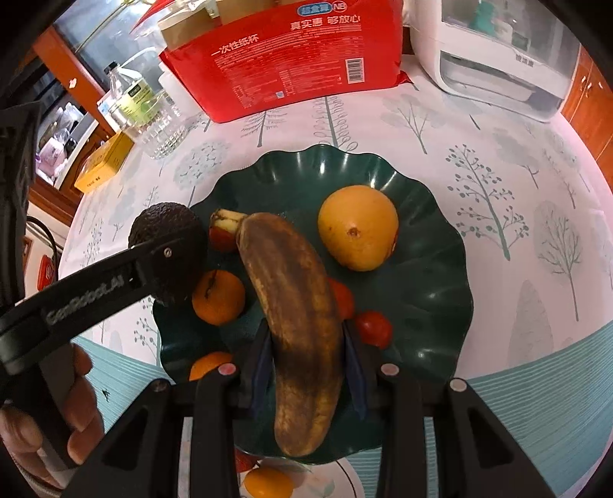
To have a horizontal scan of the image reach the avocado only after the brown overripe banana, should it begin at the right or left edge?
Right
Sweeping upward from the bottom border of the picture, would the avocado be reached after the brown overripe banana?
Yes
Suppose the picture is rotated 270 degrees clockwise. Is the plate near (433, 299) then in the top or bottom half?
Top
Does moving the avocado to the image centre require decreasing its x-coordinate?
No
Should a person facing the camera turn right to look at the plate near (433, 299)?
No
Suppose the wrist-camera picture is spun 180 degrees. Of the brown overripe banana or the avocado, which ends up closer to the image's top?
The brown overripe banana
